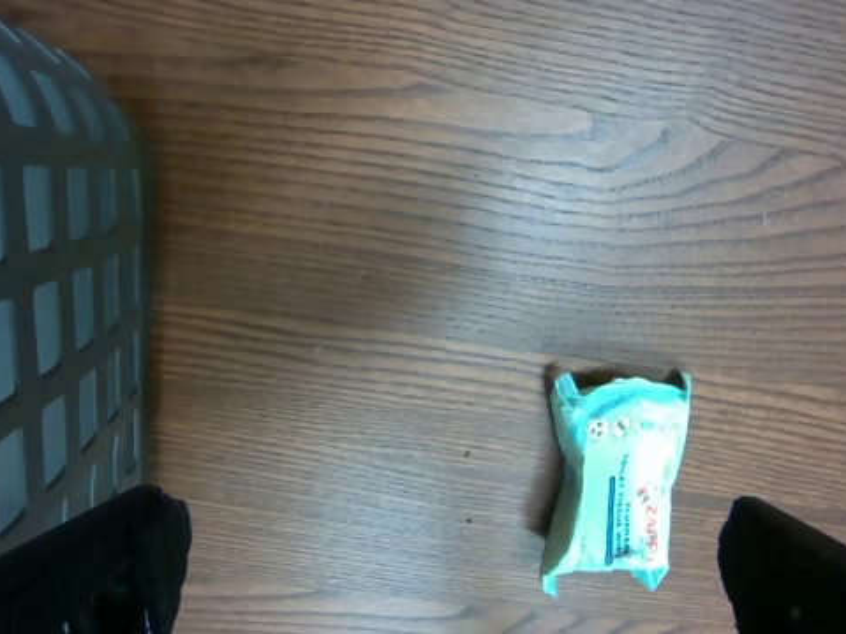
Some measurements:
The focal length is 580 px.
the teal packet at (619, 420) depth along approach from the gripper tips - 16.4 cm
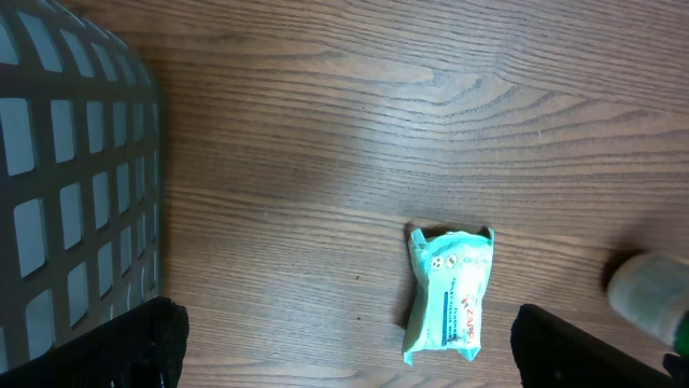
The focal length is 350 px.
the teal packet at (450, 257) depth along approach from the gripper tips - 16.4 cm
